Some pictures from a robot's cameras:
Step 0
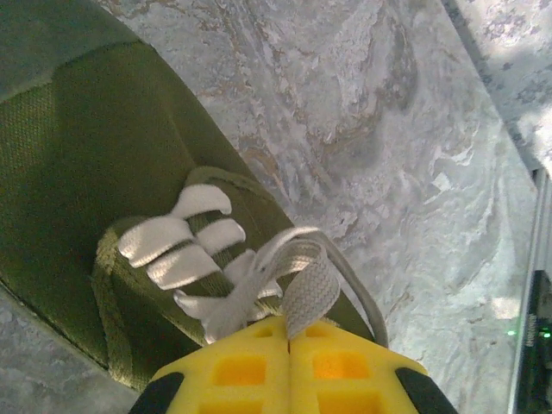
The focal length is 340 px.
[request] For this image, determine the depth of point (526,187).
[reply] 19.6 in
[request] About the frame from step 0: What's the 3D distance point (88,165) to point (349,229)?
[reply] 7.0 in
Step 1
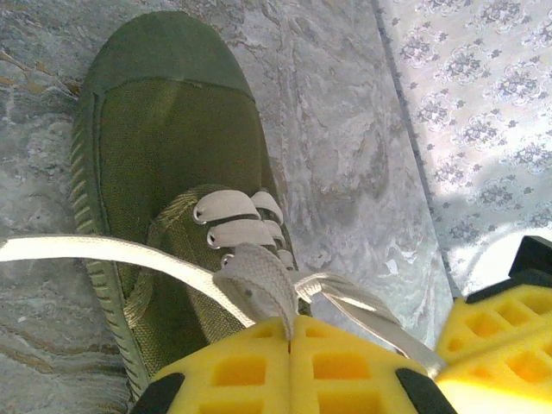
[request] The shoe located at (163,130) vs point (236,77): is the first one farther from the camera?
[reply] No
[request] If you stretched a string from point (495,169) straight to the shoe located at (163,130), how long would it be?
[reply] 24.2 in
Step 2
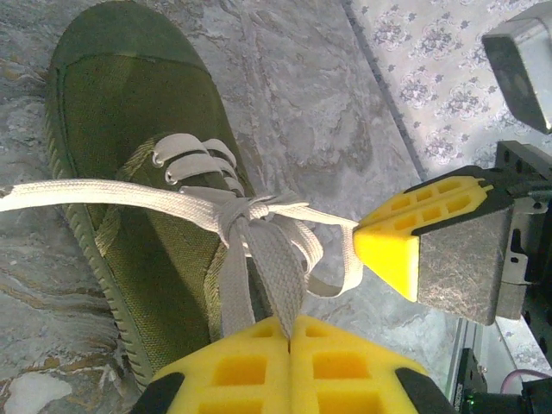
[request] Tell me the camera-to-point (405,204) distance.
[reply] 6.8 in
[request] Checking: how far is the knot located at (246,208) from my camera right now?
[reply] 4.7 in
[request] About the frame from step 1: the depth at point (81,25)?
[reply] 6.1 in
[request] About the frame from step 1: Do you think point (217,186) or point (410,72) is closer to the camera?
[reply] Point (217,186)
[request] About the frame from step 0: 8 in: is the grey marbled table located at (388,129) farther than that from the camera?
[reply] Yes
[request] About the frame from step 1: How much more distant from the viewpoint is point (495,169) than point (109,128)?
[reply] 18.1 in
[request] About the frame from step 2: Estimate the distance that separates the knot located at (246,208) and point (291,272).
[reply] 1.5 in
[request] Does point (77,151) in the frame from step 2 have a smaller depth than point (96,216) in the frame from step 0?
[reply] No
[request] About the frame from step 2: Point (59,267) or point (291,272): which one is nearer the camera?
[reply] Point (291,272)
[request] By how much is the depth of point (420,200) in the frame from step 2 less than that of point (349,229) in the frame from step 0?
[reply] 3.1 in
